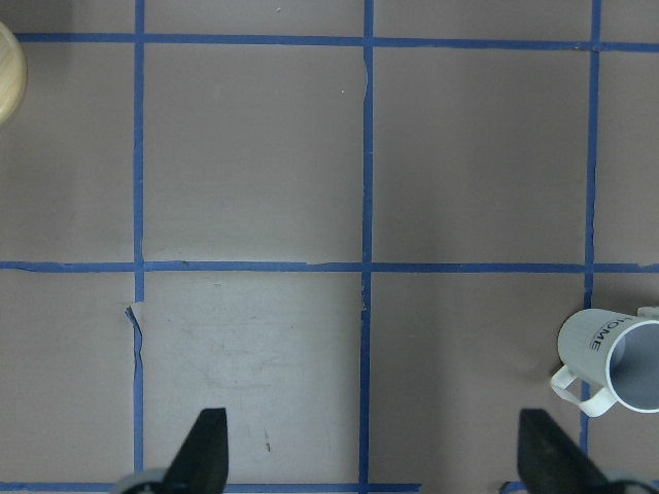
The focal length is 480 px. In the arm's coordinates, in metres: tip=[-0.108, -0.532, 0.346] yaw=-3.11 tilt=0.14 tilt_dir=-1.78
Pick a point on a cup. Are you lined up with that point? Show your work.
Cup: at (608, 349)
Going straight down, the gripper lands at: (336, 309)
Error right in the image ~ 0.238 m
Error up in the image ~ -0.031 m
Image right, in the arm's axes = (cos(yaw), sin(yaw)) = (cos(-3.11), sin(-3.11)) = (-1.000, -0.032)
Image up, in the arm's axes = (-sin(yaw), cos(yaw)) = (0.032, -1.000)
Move = error right * image right + error up * image up = 0.238 * (-1.000, -0.032) + (-0.031) * (0.032, -1.000) = (-0.239, 0.023) m
New position = tip + move = (-0.108, -0.532) + (-0.239, 0.023) = (-0.347, -0.509) m
Length of the move = sqrt((-0.239)**2 + 0.023**2) = 0.240 m
Lined up (within 0.02 m)? 0.240 >= 0.02, so no
